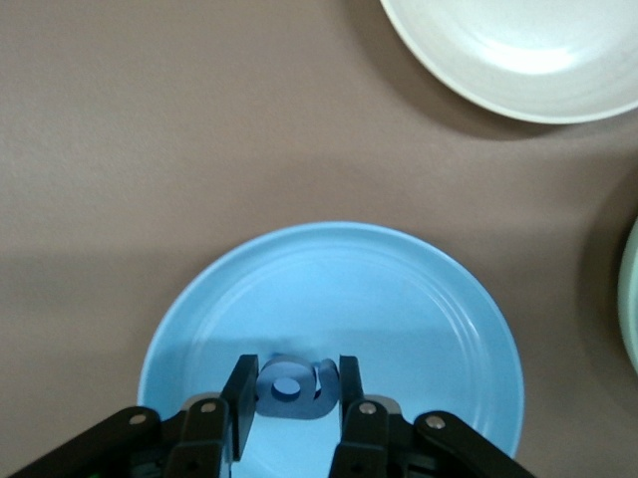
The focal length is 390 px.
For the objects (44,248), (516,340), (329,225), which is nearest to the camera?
(329,225)

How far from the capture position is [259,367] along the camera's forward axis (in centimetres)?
20.8

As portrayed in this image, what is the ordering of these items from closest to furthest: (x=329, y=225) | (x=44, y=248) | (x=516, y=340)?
(x=329, y=225)
(x=44, y=248)
(x=516, y=340)

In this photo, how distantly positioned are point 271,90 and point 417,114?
7.8 centimetres

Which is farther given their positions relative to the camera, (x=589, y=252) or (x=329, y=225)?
(x=589, y=252)

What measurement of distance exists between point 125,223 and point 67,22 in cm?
10.3

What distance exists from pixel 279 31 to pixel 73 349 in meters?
0.203

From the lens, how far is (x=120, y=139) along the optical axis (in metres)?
0.199

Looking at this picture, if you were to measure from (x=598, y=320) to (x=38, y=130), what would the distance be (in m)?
0.327

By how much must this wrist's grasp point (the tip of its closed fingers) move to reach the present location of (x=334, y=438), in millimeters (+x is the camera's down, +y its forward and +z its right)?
(50, 56, 17)

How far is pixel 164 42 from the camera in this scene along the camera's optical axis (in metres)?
0.195

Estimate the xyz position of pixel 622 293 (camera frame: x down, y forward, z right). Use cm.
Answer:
(2.7, 20.3, 15.9)

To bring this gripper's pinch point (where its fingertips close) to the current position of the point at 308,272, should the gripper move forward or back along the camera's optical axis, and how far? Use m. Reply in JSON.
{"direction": "forward", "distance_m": 0.040}

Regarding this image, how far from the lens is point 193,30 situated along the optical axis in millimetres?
196

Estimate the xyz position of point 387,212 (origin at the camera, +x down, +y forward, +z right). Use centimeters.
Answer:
(-1.7, 21.2, 3.6)

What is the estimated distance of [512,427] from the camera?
0.201 meters

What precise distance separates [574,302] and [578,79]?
12.3cm

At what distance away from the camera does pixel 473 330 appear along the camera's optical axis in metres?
0.208

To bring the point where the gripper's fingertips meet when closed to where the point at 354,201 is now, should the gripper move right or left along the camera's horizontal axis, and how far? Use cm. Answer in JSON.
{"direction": "right", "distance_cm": 2.8}

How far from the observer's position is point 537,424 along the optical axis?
232 mm

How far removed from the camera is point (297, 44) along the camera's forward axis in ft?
0.655

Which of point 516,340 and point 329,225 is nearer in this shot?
point 329,225

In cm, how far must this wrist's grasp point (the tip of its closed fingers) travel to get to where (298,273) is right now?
6.1

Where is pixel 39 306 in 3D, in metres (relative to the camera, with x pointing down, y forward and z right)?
(0.034, 0.206, -0.152)

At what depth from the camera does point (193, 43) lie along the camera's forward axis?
0.196m

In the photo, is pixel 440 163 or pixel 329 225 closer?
pixel 329 225

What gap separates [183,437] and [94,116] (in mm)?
173
